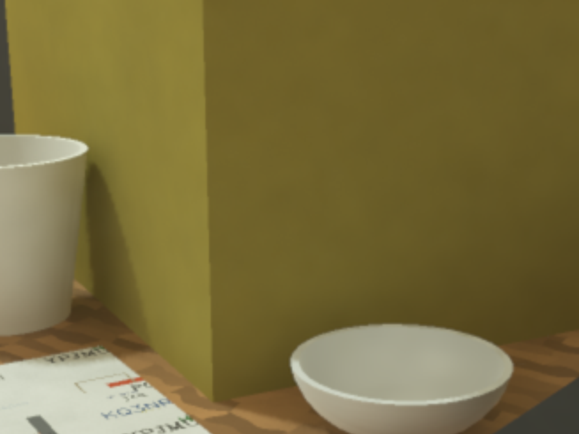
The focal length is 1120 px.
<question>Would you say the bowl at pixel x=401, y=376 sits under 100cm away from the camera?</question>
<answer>yes</answer>
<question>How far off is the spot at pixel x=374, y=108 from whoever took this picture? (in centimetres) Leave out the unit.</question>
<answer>44.4</answer>
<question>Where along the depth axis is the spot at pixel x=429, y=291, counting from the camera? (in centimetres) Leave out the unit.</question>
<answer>47.6</answer>
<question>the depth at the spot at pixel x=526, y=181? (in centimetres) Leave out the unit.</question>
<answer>48.7</answer>
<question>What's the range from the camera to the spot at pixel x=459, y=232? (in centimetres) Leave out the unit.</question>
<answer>47.6</answer>
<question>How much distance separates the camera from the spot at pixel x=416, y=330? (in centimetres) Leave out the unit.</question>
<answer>44.8</answer>
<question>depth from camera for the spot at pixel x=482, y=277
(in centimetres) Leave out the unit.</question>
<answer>48.7</answer>
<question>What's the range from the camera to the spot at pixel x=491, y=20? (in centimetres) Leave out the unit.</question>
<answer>46.0</answer>
